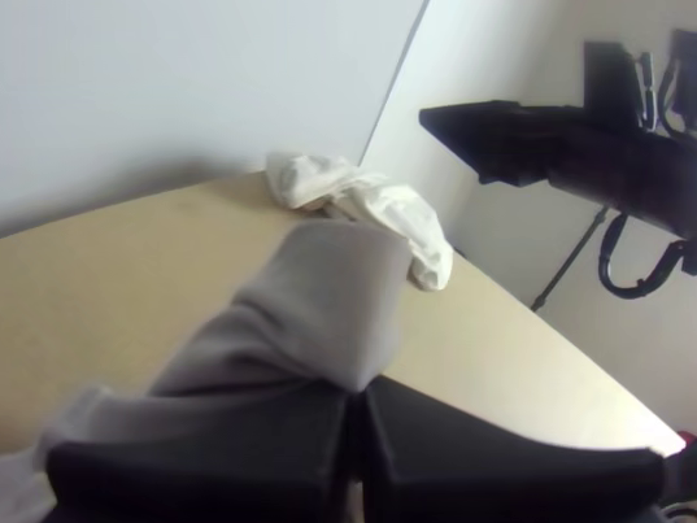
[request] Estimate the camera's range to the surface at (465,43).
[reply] 108.7 cm
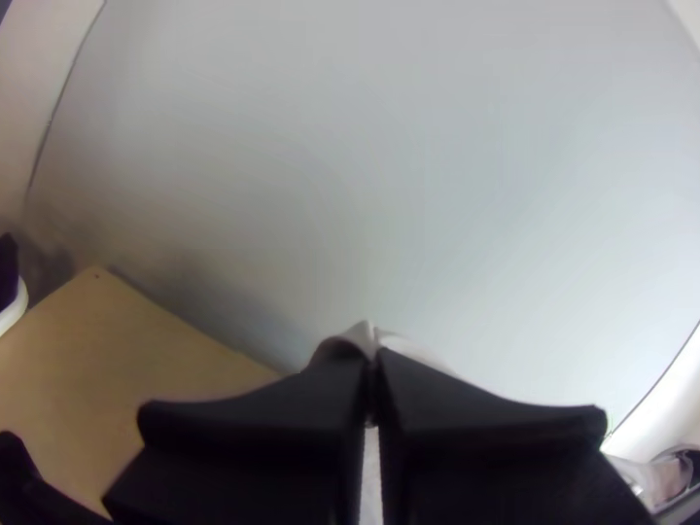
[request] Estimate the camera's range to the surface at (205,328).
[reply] 59.5 cm
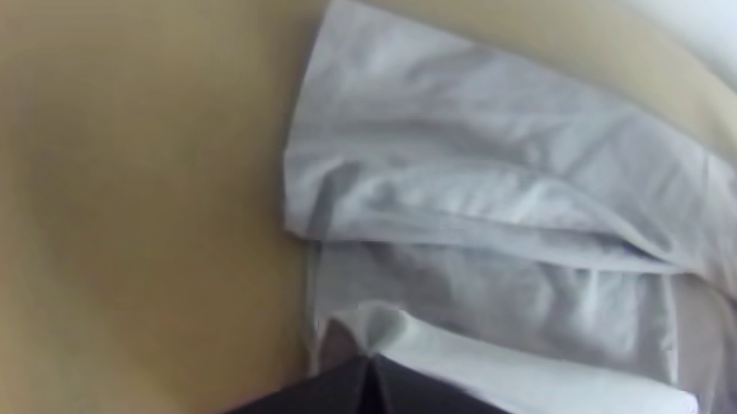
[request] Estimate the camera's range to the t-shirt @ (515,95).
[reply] 27.2 cm
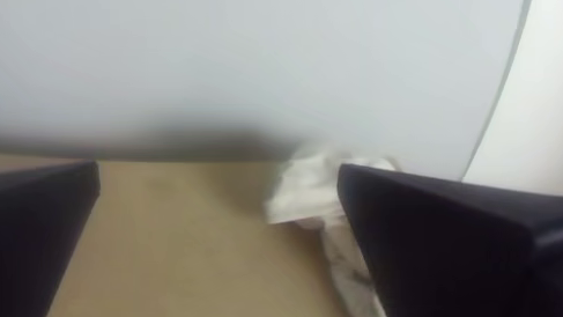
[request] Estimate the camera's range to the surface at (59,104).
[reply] 52.3 cm
